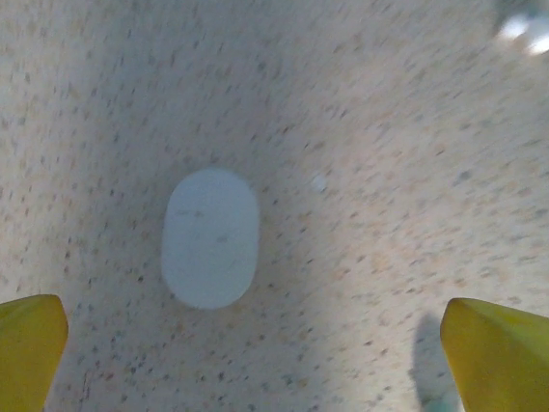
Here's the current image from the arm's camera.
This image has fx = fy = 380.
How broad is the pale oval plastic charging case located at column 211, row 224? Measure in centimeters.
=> 4.0
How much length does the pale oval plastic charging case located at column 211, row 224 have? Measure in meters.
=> 0.059
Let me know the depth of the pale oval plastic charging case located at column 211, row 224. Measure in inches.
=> 6.2
